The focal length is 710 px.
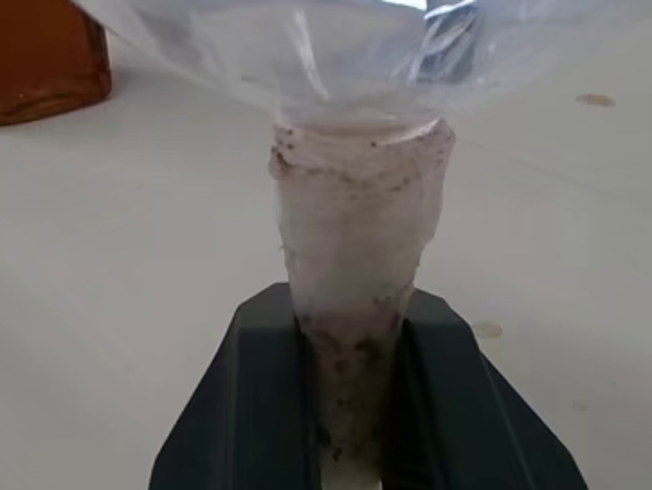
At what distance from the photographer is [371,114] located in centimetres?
6.4

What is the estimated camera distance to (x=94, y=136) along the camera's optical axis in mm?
266

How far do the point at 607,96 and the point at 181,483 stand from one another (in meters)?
0.26

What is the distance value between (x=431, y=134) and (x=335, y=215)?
0.01 meters

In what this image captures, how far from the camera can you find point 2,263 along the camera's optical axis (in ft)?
0.64

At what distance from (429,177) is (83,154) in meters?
0.21

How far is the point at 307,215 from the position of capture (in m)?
0.07

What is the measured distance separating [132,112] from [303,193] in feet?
0.76

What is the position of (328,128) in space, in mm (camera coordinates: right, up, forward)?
(0, 11, 65)

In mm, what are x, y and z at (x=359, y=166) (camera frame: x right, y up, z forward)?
(3, 7, 65)

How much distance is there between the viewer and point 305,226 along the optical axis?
0.07 meters

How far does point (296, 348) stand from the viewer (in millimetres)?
74

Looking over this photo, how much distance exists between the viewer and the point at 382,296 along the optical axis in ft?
0.24

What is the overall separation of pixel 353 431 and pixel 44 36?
230 millimetres

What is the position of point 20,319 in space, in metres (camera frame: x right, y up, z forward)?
(-0.079, -0.019, 0.177)

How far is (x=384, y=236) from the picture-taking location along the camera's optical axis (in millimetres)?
69

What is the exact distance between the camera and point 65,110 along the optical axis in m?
0.28
